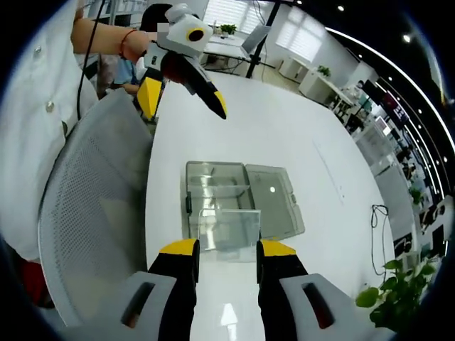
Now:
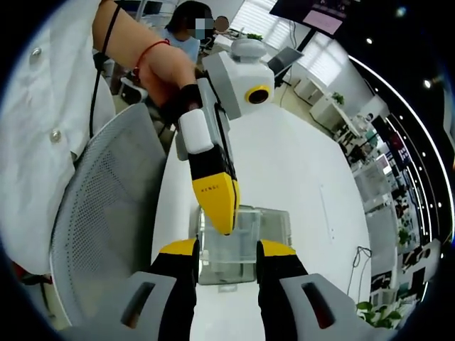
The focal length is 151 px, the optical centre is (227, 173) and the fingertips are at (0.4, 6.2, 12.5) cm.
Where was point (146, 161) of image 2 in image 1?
[133, 142]
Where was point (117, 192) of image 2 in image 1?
[106, 168]
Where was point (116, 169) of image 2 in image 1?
[103, 147]
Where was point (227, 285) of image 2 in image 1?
[228, 250]
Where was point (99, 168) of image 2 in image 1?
[87, 144]
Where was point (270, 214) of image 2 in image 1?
[265, 171]
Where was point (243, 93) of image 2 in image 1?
[184, 37]
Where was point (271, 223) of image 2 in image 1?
[268, 181]
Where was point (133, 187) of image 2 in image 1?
[121, 165]
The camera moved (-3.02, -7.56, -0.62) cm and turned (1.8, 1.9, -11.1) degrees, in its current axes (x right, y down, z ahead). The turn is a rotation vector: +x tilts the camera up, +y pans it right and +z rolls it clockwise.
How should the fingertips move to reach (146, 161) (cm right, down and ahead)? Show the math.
In image 1: (133, 142)
Lens distortion: too large to triangulate
Depth ≈ 27.4 cm
Right of the camera ≈ -16.5 cm
Down from the camera ≈ -2.5 cm
From the fingertips = (right, down, depth) - fingertips = (-16.5, -2.5, 27.4) - (0.4, 6.2, 12.5) = (-16.9, -8.7, 14.9) cm
Would closing now pinch that exact spot? no
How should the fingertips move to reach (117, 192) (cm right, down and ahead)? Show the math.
In image 1: (106, 168)
Lens distortion: too large to triangulate
Depth ≈ 20.4 cm
Right of the camera ≈ -18.6 cm
Down from the camera ≈ 3.1 cm
From the fingertips = (right, down, depth) - fingertips = (-18.6, 3.1, 20.4) - (0.4, 6.2, 12.5) = (-19.0, -3.1, 7.9) cm
Would closing now pinch that exact spot? no
